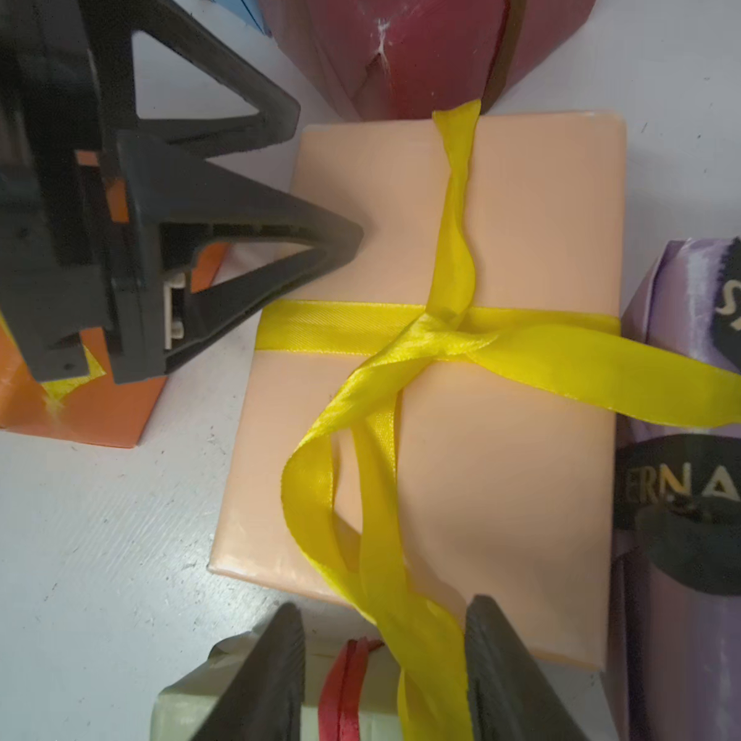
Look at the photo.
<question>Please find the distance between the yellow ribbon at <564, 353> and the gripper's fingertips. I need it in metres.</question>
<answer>0.089 metres</answer>
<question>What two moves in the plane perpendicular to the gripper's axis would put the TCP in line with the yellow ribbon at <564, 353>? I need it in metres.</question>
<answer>right by 0.059 metres, up by 0.039 metres</answer>
